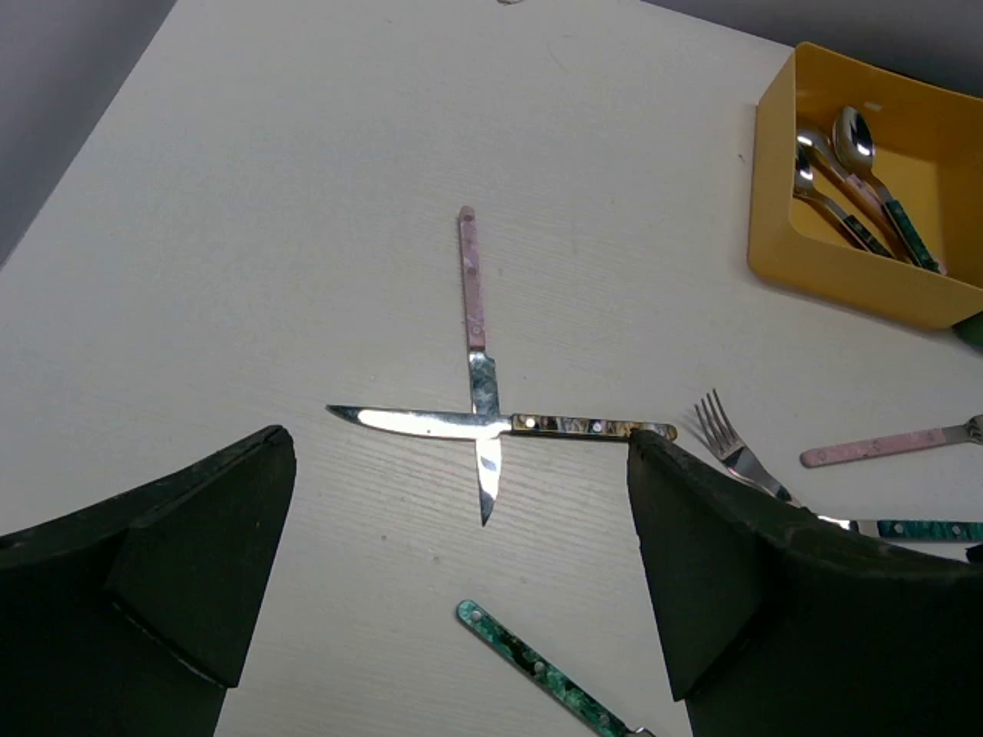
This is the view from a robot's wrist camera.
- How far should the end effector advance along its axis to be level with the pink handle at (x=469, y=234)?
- 29 centimetres.
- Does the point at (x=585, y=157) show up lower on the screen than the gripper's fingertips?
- No.
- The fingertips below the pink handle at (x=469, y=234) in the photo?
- Yes.
